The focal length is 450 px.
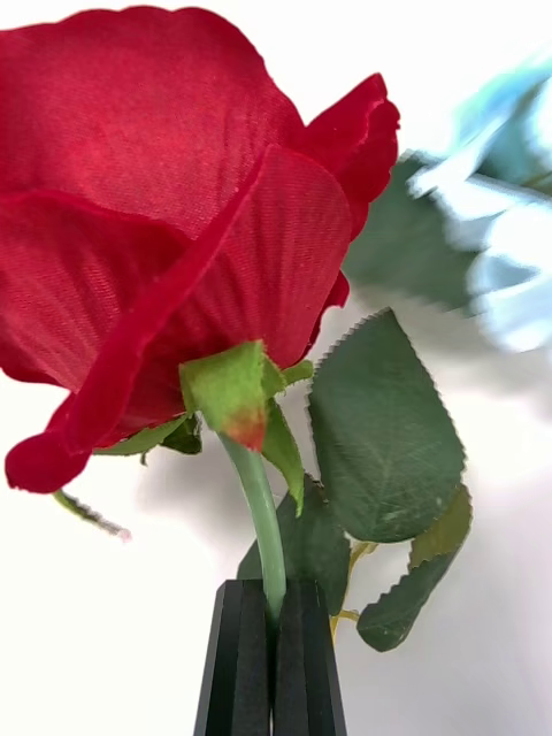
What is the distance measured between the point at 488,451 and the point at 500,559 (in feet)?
0.133

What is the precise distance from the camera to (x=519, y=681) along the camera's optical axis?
164 millimetres

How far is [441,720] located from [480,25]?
0.289 meters

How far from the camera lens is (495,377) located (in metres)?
0.180

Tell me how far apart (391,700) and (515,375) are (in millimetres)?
130

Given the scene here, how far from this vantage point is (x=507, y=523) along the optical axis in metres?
0.172

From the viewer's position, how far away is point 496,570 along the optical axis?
0.168m

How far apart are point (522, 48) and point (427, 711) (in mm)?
282

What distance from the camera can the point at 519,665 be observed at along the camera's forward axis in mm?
164

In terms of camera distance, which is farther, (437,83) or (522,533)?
(437,83)

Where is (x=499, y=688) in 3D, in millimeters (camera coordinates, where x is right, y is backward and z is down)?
(82, -162, 117)

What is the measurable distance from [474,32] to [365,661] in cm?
26.8

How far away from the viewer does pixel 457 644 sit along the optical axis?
16.2 cm

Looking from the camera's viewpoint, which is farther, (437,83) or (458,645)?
(437,83)

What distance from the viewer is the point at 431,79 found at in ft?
0.652

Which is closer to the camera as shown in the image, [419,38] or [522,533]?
[522,533]

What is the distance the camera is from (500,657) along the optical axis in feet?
0.537

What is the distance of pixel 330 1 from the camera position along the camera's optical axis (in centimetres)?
19.5

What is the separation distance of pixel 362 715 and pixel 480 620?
54 mm

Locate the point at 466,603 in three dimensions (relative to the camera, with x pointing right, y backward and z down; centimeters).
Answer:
(7.1, -16.5, 8.7)

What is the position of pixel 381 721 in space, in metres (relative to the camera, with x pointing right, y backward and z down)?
(0.037, -0.155, 0.123)
